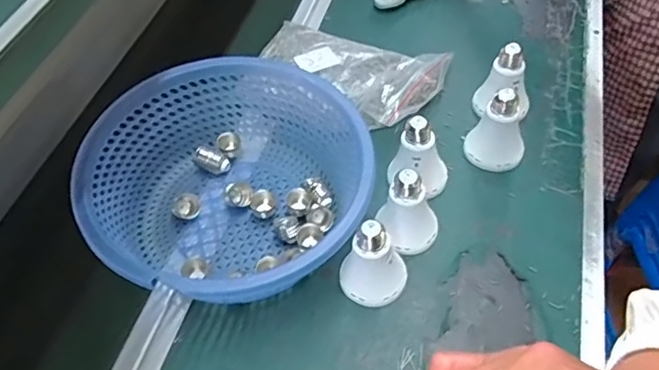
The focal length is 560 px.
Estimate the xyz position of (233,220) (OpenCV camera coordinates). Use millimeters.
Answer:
(-104, 39, 606)

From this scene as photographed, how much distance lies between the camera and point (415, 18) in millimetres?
833

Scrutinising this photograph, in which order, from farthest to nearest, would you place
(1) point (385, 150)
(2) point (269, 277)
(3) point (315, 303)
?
(1) point (385, 150) → (3) point (315, 303) → (2) point (269, 277)

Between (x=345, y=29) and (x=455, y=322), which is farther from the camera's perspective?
(x=345, y=29)

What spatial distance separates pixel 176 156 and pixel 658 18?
0.65 meters

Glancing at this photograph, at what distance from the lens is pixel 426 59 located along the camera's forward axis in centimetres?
71.8

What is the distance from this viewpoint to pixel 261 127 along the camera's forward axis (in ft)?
2.15

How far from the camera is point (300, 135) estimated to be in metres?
0.64

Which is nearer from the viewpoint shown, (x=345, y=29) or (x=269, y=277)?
(x=269, y=277)

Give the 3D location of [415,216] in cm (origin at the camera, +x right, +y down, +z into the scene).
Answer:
(8.8, 3.2, 57.3)

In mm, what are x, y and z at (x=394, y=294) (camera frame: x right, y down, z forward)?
(62, 104, 534)

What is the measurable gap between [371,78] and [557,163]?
24.2cm

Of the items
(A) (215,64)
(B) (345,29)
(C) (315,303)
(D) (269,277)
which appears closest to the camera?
(D) (269,277)

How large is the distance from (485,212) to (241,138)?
288mm

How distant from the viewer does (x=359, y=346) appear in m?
0.52

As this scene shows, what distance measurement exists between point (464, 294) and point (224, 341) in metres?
0.23

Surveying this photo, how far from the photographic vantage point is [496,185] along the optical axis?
616mm

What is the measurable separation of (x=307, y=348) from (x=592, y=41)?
1.802 ft

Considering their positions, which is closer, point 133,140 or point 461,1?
point 133,140

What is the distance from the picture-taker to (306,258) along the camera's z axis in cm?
50.2

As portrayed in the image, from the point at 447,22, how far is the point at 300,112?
1.089 ft

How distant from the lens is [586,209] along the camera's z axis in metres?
0.59

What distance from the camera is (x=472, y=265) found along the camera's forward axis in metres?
0.55
